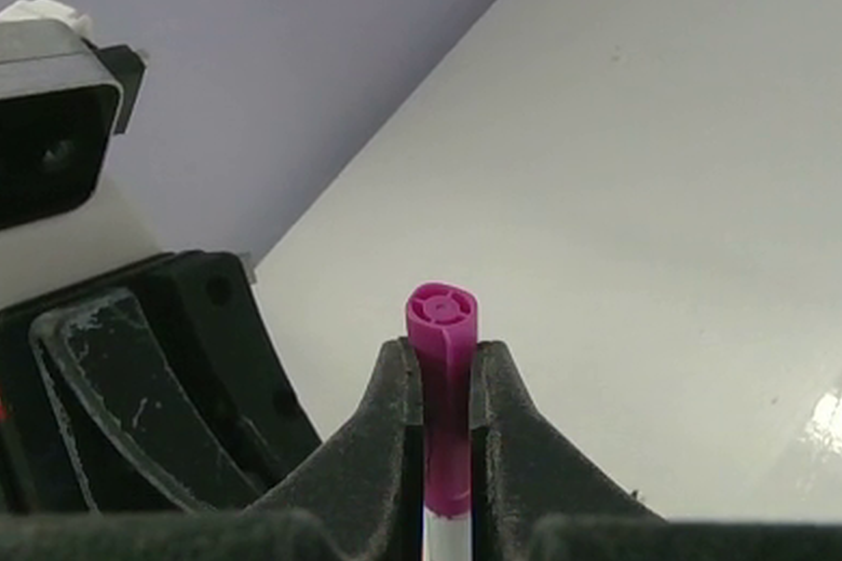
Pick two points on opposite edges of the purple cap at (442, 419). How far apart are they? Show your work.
True size ≈ 3.8 cm
Edges: (442, 285), (442, 514)
Apparent size = 514 - 285 = 229 px
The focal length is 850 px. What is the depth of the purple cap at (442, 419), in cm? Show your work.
Distance from the camera = focal length · true size / apparent size = 850 · 3.8 / 229 = 14.1 cm
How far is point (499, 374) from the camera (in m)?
0.12
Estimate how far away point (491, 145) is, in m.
0.68
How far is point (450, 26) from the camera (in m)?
0.87
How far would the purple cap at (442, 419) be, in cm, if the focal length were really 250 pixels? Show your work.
Distance from the camera = focal length · true size / apparent size = 250 · 3.8 / 229 = 4.1 cm
